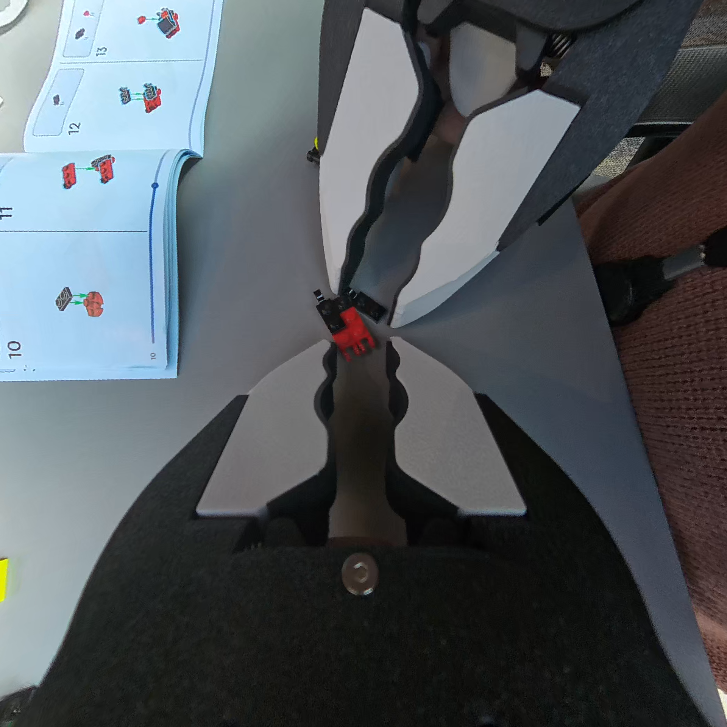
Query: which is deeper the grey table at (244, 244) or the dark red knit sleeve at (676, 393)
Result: The grey table
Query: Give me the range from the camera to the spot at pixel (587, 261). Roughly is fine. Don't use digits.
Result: One hundred fifty-four millimetres
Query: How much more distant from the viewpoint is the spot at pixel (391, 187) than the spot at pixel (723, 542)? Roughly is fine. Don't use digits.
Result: Fifty-seven millimetres
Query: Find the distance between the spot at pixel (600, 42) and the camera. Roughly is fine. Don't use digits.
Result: Seventy-five millimetres
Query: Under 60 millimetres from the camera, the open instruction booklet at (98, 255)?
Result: No
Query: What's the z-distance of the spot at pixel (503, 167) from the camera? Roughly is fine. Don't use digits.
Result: Ninety-five millimetres
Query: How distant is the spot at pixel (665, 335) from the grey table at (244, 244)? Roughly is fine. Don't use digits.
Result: One hundred ninety-six millimetres
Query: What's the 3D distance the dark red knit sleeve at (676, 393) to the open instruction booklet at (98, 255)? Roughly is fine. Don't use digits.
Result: Two hundred fifty-three millimetres
